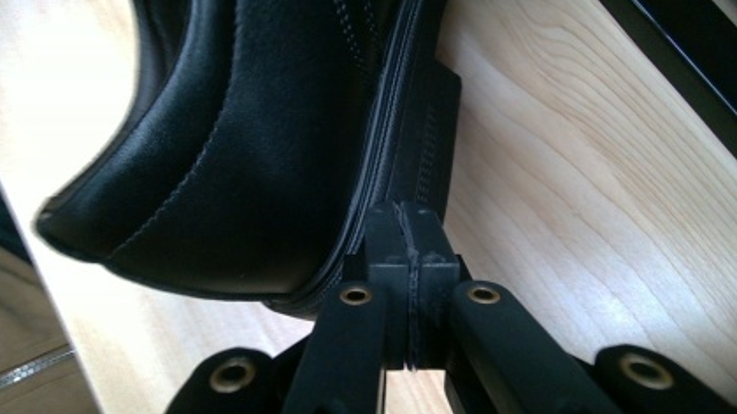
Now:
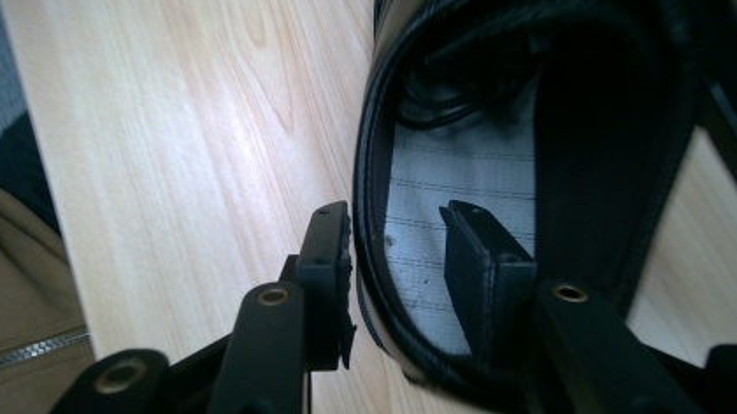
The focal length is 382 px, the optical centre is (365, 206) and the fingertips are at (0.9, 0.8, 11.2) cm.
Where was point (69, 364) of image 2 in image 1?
[56, 383]
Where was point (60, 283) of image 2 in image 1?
[38, 308]
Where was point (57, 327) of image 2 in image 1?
[36, 349]
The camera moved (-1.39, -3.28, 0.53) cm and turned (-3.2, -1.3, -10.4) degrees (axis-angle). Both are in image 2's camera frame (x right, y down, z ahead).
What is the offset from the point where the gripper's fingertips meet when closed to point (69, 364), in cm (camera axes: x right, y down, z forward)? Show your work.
Same point in image 1: (56, 383)
Lens distortion: small
Corrected for the turn = (56, 383) rotated by (3.2, 1.3, 10.4) degrees = (52, 300)
Disparity in y = 300 - 364 = -64 px
Pixels from centre = 300 - 206 = 94 px
Depth = (focal length * move down - pixels from centre * move ahead) / disparity = (382 * (-3.28) - 94 * 0.53) / (-64) = (-1252.96 - 49.82) / (-64) = -1302.78 / (-64) = 20.4 cm
Right of the camera: about -16.0 cm
Down from the camera: about 8.5 cm
Offset = (right, down, depth) - fingertips = (-16.0, 8.5, 20.4) - (0.9, 0.8, 11.2) = (-16.9, 7.7, 9.2) cm
Would closing now pinch that exact spot? no
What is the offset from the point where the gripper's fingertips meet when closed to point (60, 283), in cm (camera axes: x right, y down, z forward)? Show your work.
Same point in image 1: (38, 308)
Lens distortion: small
Corrected for the turn = (38, 308) rotated by (3.2, 1.3, 10.4) degrees = (45, 226)
Disparity in y = 226 - 283 = -57 px
Pixels from centre = 226 - 206 = 20 px
Depth = (focal length * move down - pixels from centre * move ahead) / disparity = (382 * (-3.28) - 20 * 0.53) / (-57) = (-1252.96 - 10.6) / (-57) = -1263.56 / (-57) = 22.2 cm
Right of the camera: about -17.9 cm
Down from the camera: about 4.5 cm
Offset = (right, down, depth) - fingertips = (-17.9, 4.5, 22.2) - (0.9, 0.8, 11.2) = (-18.8, 3.7, 11.0) cm
Would closing now pinch that exact spot? no
